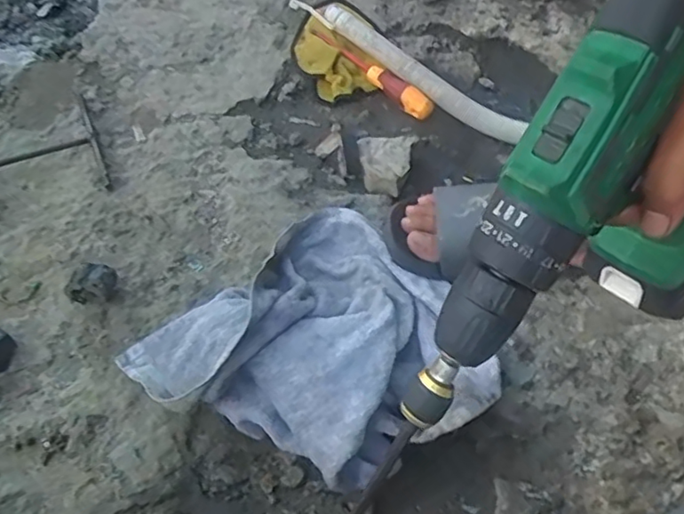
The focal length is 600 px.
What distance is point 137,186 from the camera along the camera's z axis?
738mm

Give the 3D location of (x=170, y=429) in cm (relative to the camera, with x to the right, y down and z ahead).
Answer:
(-15.8, 15.9, 55.2)

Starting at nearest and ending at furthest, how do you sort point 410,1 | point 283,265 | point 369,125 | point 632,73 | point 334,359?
point 632,73 < point 334,359 < point 283,265 < point 369,125 < point 410,1

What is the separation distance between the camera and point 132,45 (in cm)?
90.7

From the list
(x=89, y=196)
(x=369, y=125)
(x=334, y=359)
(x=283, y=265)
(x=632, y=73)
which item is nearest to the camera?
(x=632, y=73)

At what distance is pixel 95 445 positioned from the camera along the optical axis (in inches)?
21.47

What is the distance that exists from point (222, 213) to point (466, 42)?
0.50 meters

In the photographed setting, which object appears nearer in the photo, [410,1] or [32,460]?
[32,460]

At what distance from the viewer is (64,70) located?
34.31 inches

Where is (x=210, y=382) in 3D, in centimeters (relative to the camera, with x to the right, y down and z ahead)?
(-11.0, 10.5, 50.4)

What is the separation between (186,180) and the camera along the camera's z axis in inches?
29.20

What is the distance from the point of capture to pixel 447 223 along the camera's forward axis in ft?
2.09

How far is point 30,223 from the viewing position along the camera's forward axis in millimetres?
699

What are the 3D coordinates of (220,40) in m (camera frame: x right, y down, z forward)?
(-0.182, -0.324, 0.899)

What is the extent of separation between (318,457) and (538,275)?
297mm

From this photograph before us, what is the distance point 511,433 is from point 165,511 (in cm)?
32.2

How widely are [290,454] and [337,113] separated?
1.569ft

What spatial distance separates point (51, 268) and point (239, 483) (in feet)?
1.06

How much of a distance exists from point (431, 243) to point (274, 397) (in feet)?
0.77

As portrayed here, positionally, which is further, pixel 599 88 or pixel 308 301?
pixel 308 301

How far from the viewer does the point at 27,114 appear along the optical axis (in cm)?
82.5

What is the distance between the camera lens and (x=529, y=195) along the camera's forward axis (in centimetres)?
26.5
